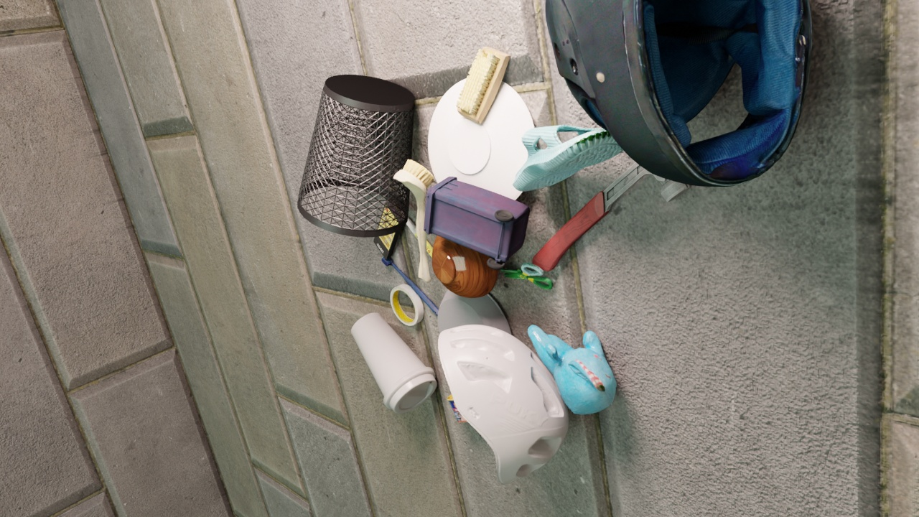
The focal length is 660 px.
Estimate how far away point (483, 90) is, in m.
1.030
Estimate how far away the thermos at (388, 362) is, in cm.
150.3
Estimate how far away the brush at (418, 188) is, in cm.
124.5
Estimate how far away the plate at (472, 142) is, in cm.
110.1
